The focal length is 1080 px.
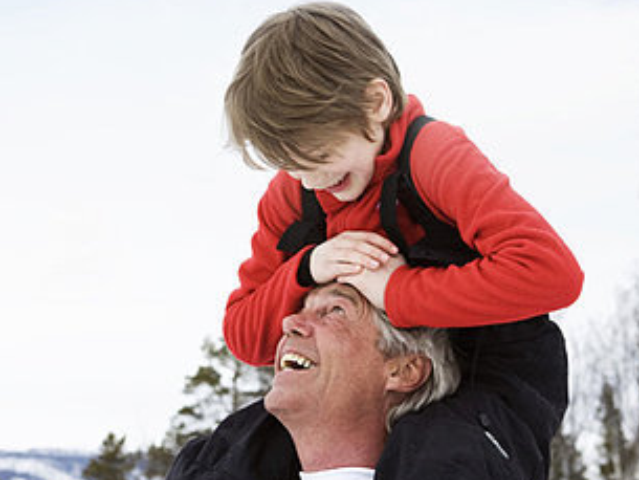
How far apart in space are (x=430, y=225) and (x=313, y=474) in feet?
1.65

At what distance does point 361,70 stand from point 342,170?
181 millimetres

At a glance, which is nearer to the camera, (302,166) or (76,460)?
(302,166)

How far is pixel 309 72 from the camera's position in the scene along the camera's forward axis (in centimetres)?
189

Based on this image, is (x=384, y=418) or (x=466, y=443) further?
(x=384, y=418)

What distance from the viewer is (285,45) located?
1932 mm

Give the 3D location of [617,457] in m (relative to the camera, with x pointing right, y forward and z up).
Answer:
(4.19, 15.67, -3.09)

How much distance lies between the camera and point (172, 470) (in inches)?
81.4

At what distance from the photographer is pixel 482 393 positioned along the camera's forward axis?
1855 millimetres

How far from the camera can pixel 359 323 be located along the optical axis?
1986 mm

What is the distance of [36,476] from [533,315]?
29917mm

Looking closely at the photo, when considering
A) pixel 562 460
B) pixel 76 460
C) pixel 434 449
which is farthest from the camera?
pixel 76 460

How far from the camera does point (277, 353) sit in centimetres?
202

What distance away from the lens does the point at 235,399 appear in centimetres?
1764

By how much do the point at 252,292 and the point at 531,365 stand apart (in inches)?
23.8

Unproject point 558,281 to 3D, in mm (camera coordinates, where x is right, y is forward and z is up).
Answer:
(364, 1694, -65)

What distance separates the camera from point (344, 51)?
1.93 metres

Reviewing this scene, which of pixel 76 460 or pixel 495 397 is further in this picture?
pixel 76 460

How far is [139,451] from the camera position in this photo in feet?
64.1

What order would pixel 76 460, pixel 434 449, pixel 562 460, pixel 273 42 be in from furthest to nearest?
pixel 76 460, pixel 562 460, pixel 273 42, pixel 434 449

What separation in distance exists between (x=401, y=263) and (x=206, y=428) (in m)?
16.8

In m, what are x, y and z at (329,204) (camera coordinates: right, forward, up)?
(0.02, 2.10, 0.07)

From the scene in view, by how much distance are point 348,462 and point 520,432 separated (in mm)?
334
